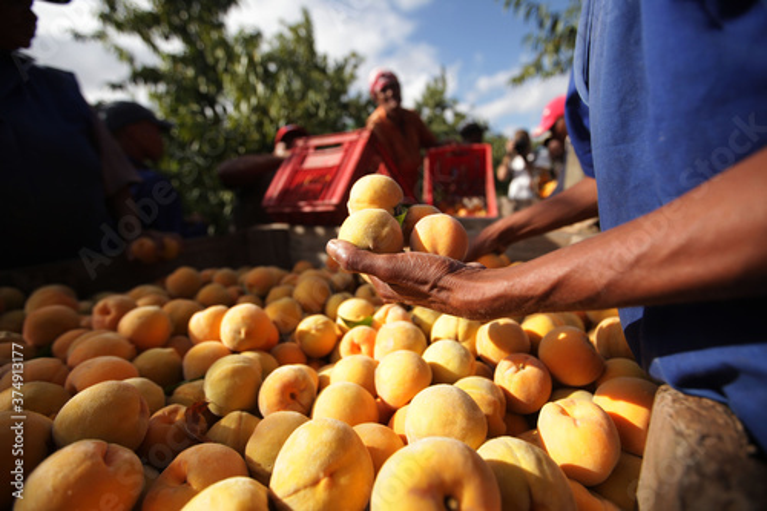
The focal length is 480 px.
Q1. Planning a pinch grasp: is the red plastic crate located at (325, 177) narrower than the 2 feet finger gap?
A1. yes

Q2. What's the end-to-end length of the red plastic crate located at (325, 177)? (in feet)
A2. 1.5 feet

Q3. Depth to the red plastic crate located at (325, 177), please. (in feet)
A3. 5.4 feet

